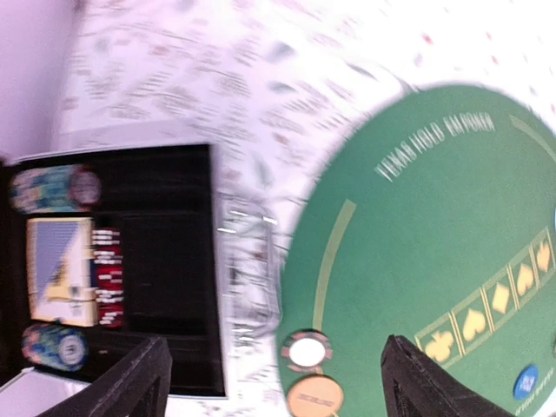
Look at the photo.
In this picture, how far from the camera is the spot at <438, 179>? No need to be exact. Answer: 10 in
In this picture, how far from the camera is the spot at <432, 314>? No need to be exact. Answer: 9 in
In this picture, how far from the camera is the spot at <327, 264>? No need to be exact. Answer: 9 in
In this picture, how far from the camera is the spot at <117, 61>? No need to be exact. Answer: 10 in
